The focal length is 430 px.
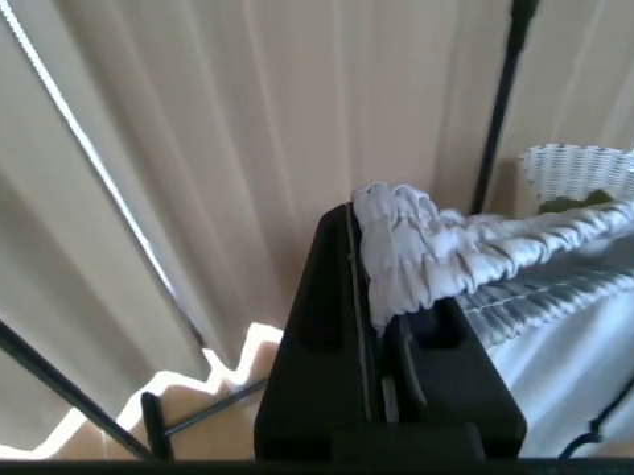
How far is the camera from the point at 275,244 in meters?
0.879

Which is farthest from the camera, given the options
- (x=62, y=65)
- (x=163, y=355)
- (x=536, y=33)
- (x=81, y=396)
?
(x=163, y=355)

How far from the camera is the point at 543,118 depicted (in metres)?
0.997

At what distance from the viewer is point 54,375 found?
0.596 meters

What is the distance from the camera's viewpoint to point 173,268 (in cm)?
79.7

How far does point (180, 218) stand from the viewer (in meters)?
0.772

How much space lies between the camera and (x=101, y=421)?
0.702 metres

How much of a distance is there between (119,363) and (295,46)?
74.9 cm

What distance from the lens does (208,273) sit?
87.6 centimetres

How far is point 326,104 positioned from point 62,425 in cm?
95.0

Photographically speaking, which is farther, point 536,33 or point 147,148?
point 536,33

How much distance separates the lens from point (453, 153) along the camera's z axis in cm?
95.9

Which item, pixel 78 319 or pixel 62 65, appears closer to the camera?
pixel 62 65

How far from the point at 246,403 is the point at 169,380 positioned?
19.7cm

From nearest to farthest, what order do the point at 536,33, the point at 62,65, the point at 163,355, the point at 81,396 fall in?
1. the point at 62,65
2. the point at 81,396
3. the point at 536,33
4. the point at 163,355

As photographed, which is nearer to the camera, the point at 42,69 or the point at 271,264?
the point at 42,69

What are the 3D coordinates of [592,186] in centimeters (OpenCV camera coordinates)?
(60.9, -11.3, 93.5)

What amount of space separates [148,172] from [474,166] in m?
0.726

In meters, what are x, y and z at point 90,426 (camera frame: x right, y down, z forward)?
(-0.538, 0.451, 1.039)

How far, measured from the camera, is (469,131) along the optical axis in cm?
93.3

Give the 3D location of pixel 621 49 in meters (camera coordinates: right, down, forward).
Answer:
(0.683, -0.423, 0.943)

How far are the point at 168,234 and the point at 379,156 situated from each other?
43.8 cm

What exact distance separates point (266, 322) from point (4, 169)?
2.083 ft
